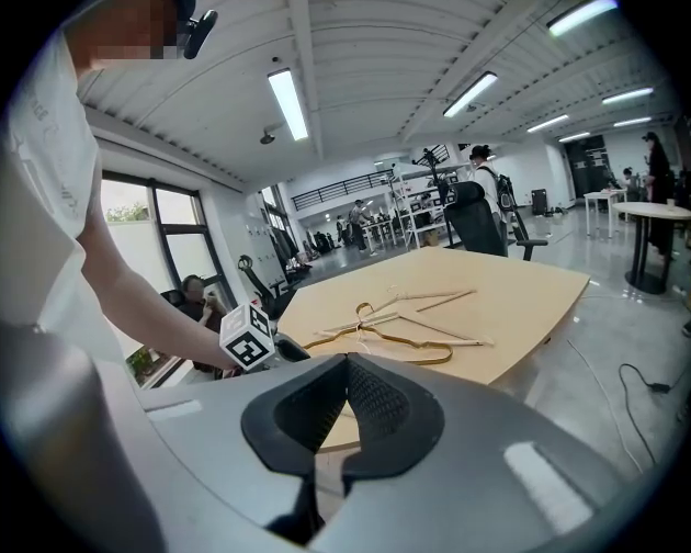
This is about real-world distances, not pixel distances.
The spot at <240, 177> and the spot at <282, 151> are 1052 millimetres apart.
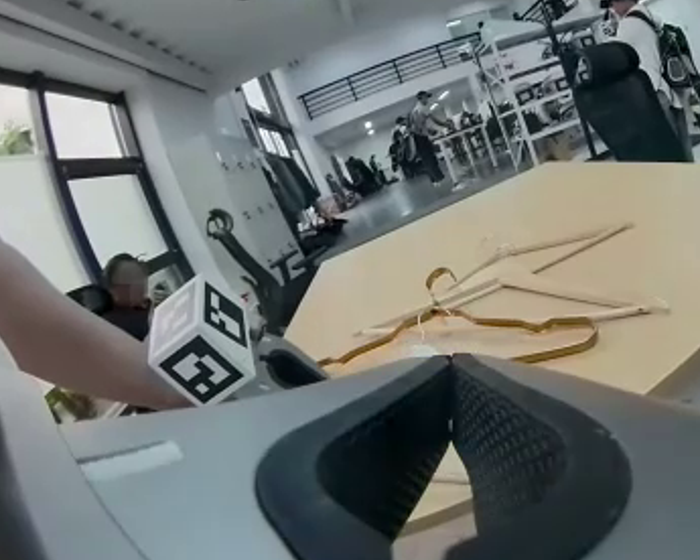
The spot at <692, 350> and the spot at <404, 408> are 288 millimetres apart.
